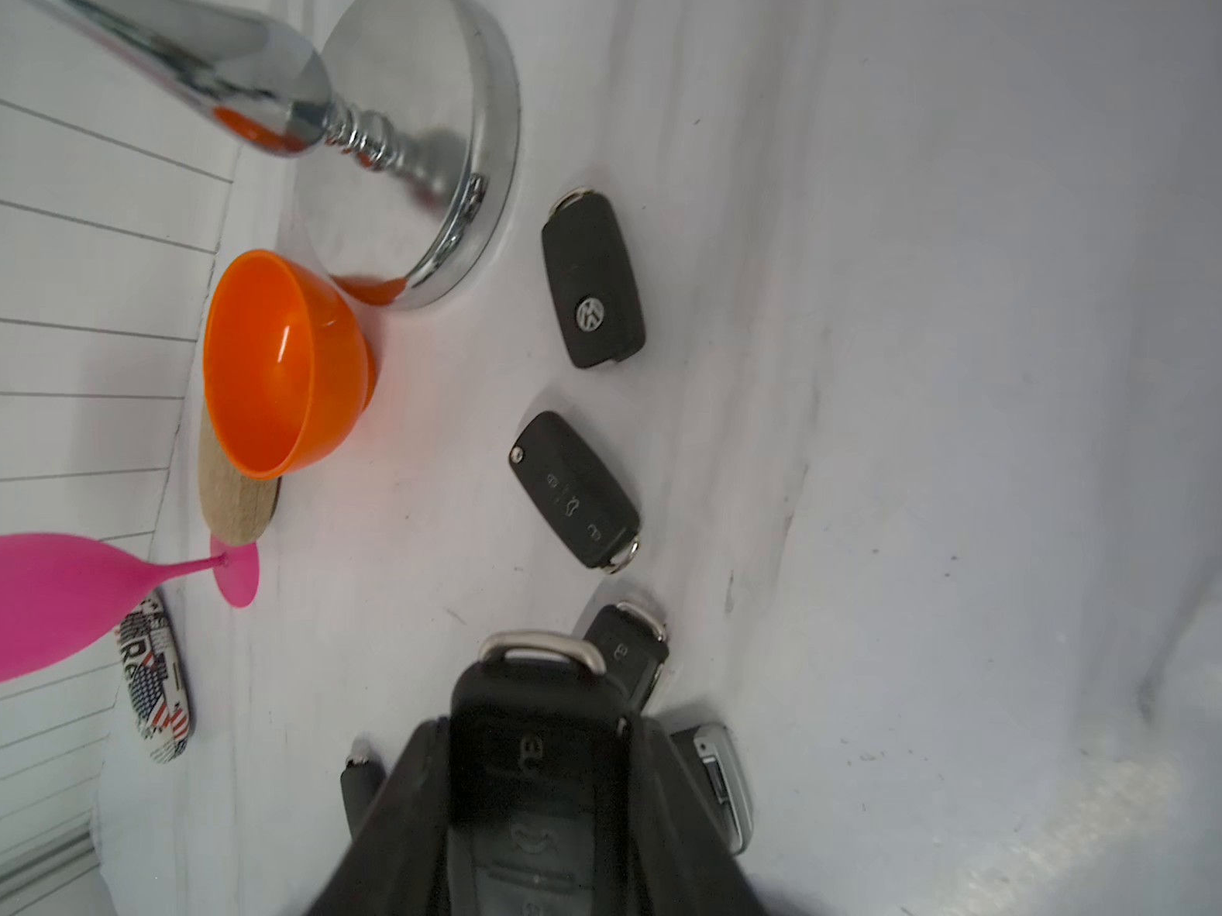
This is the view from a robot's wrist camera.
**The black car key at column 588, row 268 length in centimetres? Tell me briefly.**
Roughly 6.8 cm at its longest.

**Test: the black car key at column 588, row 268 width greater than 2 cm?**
Yes.

